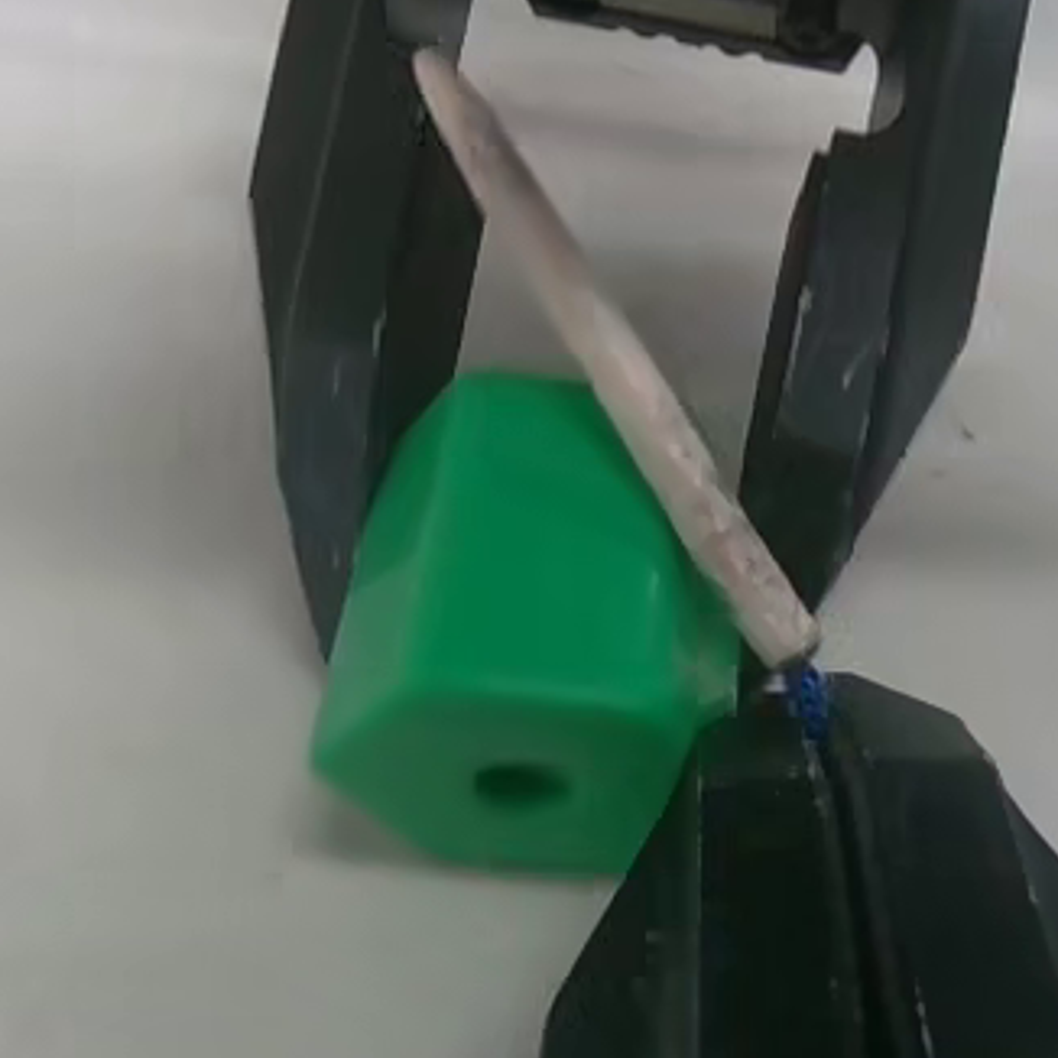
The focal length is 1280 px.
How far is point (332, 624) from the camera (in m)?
0.10
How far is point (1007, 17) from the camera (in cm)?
11.1
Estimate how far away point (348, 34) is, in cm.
10.7
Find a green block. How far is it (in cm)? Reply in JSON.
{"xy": [537, 653], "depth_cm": 8.6}
